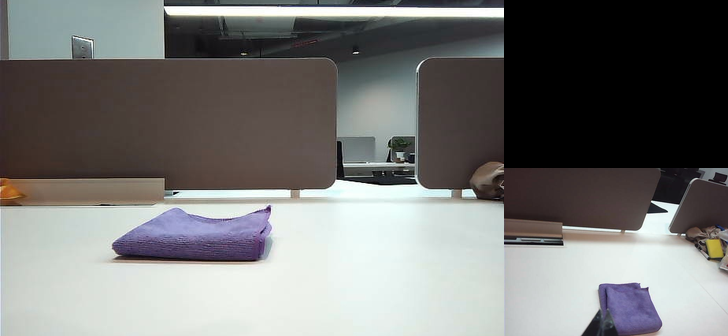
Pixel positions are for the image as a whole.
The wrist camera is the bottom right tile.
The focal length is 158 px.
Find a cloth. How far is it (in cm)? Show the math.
Pixel: (630, 307)
Edges: (602, 311), (653, 304)
Size in pixels = √((653 − 602)² + (311 − 304)²) = 51 px
Physical size ≈ 15.5 cm
Depth = focal length × physical size / size in pixels = 158 × 15.5 / 51 = 48.0 cm
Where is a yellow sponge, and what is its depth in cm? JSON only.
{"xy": [714, 247], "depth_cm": 86.2}
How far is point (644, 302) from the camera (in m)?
0.47
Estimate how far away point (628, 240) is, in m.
0.82
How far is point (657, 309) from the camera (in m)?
0.49
